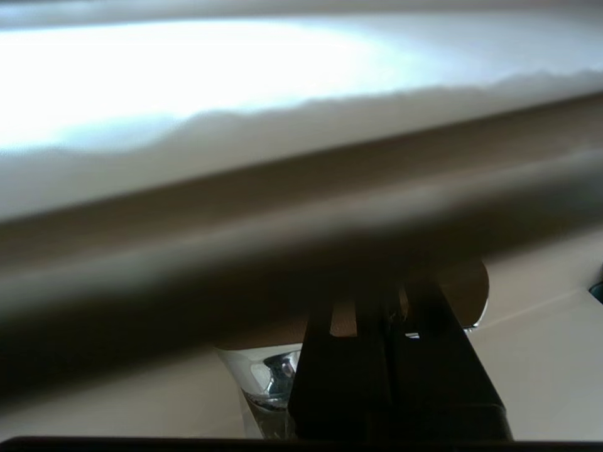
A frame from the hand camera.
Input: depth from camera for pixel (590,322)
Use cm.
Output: 32.9 cm
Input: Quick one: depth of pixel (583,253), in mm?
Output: 313 mm
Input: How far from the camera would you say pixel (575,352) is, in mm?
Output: 312 mm
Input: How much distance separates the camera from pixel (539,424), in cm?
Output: 27.5 cm
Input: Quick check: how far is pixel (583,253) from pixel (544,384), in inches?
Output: 4.3 in
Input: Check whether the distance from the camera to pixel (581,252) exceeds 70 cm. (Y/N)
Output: N
